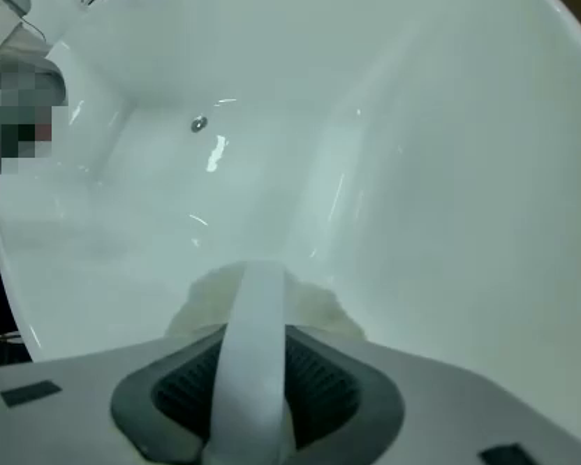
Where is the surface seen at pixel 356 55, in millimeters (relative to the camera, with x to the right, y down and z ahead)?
(161, -394, 384)

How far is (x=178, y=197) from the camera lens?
0.598 m

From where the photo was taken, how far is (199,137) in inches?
25.14

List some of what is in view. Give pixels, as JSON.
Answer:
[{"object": "pale fluffy cloth wad", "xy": [189, 303]}]

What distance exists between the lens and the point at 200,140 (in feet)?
2.084

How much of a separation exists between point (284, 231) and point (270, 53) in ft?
1.527

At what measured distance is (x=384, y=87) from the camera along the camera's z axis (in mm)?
412

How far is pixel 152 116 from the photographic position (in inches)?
27.70

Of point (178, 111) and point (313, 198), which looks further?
point (178, 111)

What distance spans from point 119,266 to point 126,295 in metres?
0.106

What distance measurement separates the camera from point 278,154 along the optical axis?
57.4 centimetres

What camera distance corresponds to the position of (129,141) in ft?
2.291

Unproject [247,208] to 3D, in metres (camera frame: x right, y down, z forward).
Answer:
(-0.113, -0.063, 0.554)

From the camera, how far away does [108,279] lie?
1.877 ft

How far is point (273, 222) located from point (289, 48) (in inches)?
17.47

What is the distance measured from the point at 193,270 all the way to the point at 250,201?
0.246 metres

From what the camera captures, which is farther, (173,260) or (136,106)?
(136,106)

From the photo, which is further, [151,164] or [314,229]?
[151,164]
